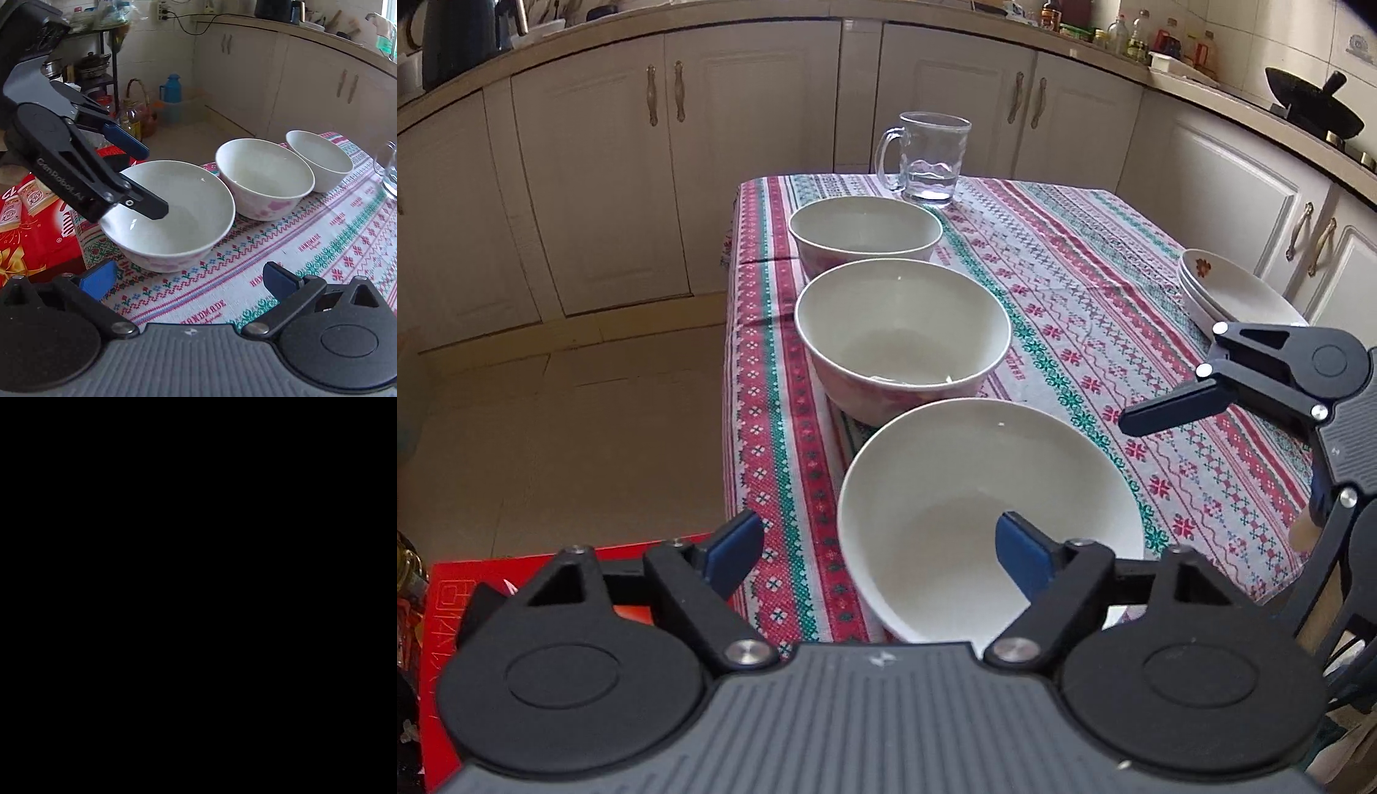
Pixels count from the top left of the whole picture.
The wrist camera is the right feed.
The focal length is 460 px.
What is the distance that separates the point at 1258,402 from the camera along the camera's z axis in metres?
0.142

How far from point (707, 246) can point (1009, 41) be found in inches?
34.66

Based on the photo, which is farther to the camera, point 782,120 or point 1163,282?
point 782,120

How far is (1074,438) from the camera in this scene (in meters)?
0.176

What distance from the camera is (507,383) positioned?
95.9 centimetres

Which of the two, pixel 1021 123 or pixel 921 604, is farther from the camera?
pixel 1021 123

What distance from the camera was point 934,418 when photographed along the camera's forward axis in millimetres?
180

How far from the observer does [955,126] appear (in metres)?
0.436

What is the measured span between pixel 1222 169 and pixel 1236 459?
95.3 cm

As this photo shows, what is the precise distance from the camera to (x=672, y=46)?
621 millimetres

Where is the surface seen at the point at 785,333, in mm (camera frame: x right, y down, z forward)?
(-64, -51, 291)

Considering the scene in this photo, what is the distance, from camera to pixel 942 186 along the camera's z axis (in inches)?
17.79

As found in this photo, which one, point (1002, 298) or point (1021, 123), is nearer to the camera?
point (1002, 298)

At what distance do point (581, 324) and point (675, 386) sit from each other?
1.198 feet

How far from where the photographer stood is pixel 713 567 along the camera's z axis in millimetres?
109

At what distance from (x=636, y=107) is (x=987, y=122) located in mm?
802

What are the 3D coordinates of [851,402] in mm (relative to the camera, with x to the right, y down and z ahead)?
(-14, -4, 212)
